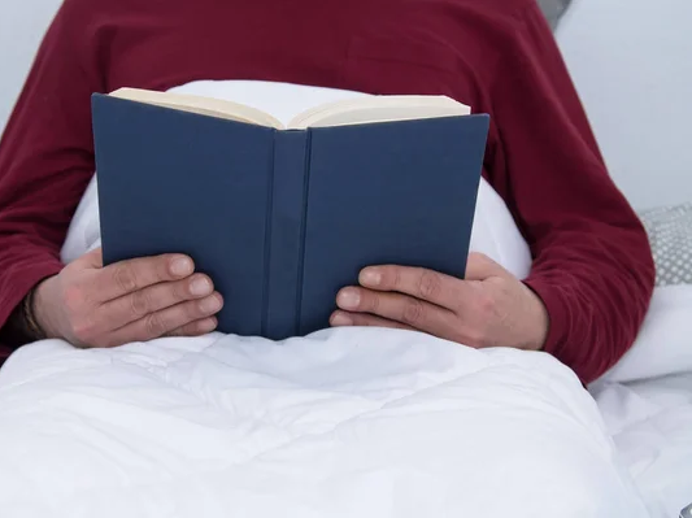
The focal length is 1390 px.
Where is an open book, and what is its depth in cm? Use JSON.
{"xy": [287, 194], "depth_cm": 99.2}
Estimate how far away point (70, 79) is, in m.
1.291
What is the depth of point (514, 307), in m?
1.094
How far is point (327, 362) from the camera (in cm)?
100.7
